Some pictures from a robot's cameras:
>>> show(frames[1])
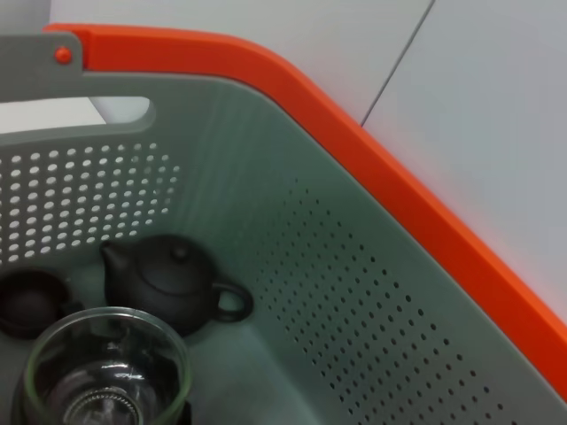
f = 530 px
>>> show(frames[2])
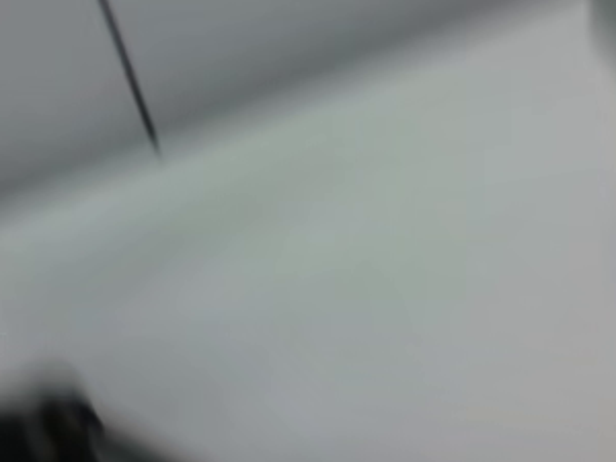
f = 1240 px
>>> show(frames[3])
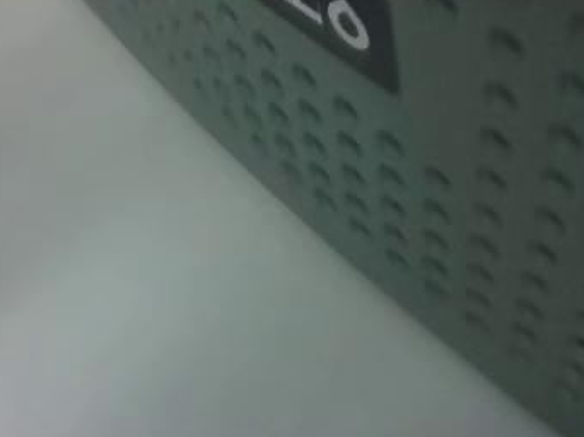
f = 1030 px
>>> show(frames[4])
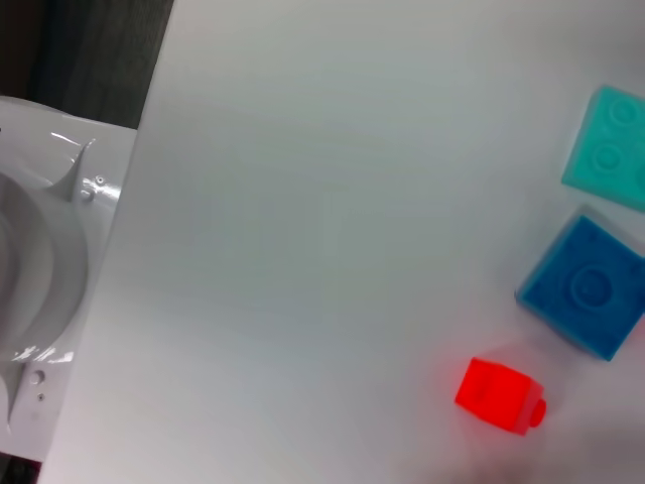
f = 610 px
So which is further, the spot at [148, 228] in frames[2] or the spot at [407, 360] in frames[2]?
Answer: That would be the spot at [148, 228] in frames[2].
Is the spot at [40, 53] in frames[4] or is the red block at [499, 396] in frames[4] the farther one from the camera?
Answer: The spot at [40, 53] in frames[4] sits farther back.
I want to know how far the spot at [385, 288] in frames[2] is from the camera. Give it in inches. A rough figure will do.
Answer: That's 22 inches.
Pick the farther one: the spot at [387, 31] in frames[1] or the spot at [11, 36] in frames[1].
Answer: It's the spot at [387, 31] in frames[1].
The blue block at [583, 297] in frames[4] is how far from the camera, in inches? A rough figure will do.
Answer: Roughly 7 inches.
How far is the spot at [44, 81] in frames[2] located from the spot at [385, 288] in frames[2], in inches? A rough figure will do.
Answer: I'd say 10 inches.
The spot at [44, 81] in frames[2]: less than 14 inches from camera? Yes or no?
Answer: No.
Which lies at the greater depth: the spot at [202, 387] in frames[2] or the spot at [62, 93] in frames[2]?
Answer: The spot at [62, 93] in frames[2] is farther.
